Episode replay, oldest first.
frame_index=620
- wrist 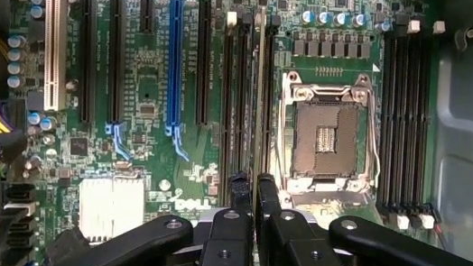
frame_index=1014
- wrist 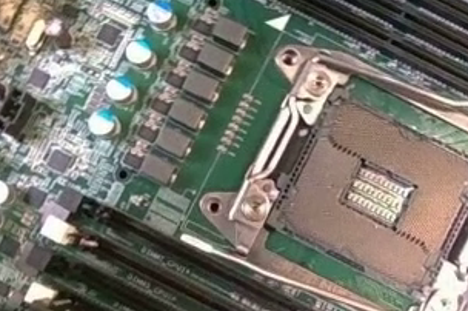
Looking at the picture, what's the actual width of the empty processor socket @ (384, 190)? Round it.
6 cm
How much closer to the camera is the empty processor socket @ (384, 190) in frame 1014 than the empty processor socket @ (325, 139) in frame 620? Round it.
7 cm
